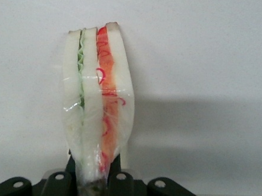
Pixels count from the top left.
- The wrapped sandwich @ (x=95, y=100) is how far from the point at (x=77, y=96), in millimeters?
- It comes to 11 mm.
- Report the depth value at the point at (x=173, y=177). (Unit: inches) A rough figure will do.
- I'd estimate 9 in.
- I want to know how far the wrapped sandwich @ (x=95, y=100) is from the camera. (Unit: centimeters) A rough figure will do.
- Depth: 13 cm.
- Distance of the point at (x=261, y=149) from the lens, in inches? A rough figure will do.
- Roughly 9 in from the viewpoint.
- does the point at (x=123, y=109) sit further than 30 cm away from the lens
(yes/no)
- no
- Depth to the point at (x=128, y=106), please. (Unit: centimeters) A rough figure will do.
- Maybe 14 cm.
